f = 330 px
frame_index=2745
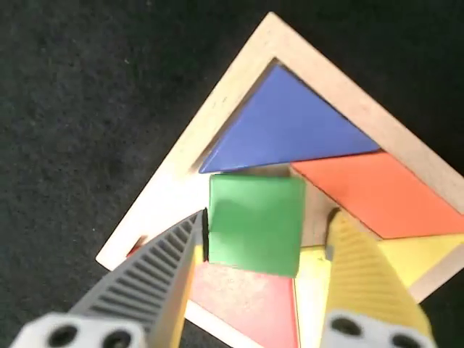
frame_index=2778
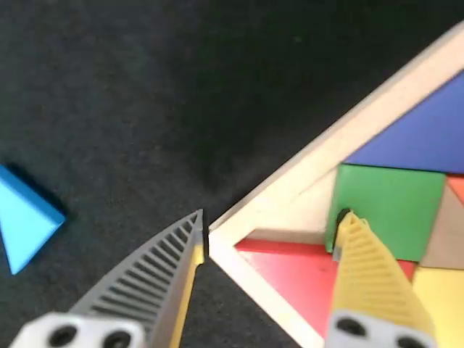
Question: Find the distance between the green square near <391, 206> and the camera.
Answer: 13.2 centimeters

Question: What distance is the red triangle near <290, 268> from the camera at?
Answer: 14.2 centimeters

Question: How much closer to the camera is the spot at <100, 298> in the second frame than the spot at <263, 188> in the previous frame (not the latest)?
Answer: 4.9 centimeters

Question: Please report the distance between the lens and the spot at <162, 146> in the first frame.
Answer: 14.7 centimeters

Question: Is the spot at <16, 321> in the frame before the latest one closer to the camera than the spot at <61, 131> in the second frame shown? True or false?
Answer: False

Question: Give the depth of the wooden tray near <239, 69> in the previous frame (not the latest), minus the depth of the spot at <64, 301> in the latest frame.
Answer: -3.9 centimeters

